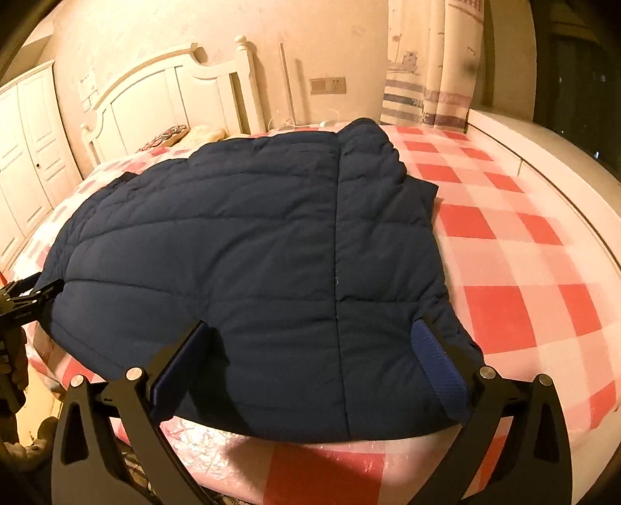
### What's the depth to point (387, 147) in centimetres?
About 21.3 cm

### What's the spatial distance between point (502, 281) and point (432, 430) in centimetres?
About 13.1 cm

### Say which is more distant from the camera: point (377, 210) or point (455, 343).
Point (377, 210)

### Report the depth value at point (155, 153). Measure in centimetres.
About 54.3 cm

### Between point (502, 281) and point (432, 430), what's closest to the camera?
Point (432, 430)

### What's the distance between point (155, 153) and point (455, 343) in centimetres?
About 77.1 cm

